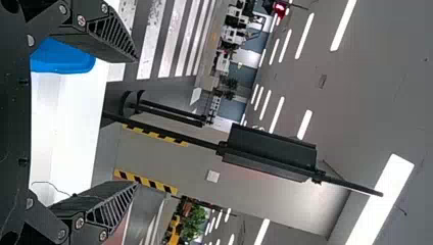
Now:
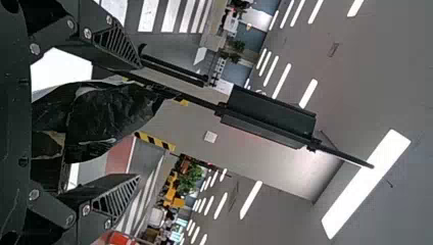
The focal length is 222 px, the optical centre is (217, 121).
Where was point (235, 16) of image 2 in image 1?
[226, 57]
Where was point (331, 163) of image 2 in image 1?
[339, 194]
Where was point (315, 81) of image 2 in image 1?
[309, 111]
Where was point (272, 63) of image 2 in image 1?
[265, 98]
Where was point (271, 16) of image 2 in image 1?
[259, 54]
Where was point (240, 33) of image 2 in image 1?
[232, 71]
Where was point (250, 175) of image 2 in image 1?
[256, 212]
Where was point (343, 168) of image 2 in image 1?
[352, 199]
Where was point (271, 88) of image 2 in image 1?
[267, 121]
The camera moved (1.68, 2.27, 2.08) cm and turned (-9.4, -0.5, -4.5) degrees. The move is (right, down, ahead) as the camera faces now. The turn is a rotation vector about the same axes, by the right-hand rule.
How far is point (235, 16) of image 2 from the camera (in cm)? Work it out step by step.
Match in image 1: (226, 57)
Lens distortion: small
Without the rotation = (226, 57) rotated by (9.4, 0.5, 4.5) degrees = (235, 16)
Parallax in x = 235 - 235 = 0 px, too small to triangulate
Estimated depth ≈ 767.7 cm
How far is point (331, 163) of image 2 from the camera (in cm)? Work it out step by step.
Match in image 1: (339, 194)
Lens distortion: small
Without the rotation = (339, 194) rotated by (9.4, 0.5, 4.5) degrees = (332, 165)
Parallax in y = 165 - 163 = 2 px, too small to triangulate
Estimated depth ≈ 243.6 cm
